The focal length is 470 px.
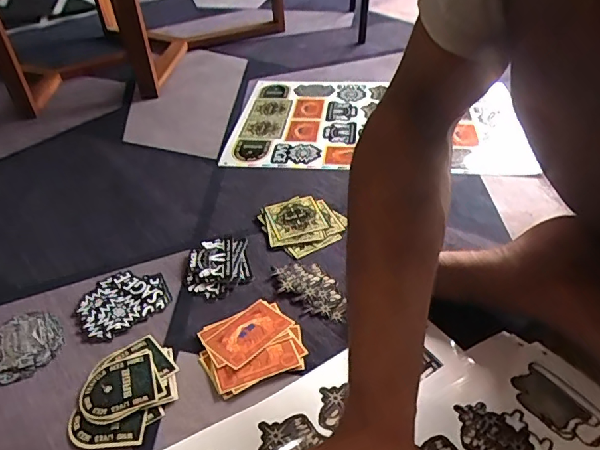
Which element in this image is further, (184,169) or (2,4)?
(2,4)

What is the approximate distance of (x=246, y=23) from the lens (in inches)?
51.17

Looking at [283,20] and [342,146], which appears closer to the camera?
[342,146]

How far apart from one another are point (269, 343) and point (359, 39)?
843 mm

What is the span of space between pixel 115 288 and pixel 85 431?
168 millimetres

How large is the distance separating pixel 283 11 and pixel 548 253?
0.970 metres

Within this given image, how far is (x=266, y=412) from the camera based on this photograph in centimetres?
38.2

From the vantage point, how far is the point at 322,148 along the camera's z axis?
0.745m

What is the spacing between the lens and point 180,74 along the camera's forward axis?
0.971m

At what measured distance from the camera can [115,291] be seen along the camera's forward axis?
53.1cm

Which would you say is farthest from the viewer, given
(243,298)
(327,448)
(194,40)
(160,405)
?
(194,40)

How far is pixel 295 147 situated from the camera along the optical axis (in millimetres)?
751

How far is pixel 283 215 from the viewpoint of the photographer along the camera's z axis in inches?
24.28

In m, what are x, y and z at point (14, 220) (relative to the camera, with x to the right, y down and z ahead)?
(-0.408, -0.007, 0.673)

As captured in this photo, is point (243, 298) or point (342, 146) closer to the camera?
point (243, 298)

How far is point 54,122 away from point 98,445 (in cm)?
67.1

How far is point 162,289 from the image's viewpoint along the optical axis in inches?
20.81

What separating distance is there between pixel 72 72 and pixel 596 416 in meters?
1.099

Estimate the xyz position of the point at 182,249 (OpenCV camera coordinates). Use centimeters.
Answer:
(-14.6, 3.1, 58.5)

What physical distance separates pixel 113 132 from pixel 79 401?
543mm

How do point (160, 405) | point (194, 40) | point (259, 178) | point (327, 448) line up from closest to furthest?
point (327, 448)
point (160, 405)
point (259, 178)
point (194, 40)

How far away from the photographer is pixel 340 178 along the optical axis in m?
0.677

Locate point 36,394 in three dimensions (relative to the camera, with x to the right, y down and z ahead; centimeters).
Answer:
(-24.7, 15.9, 44.1)
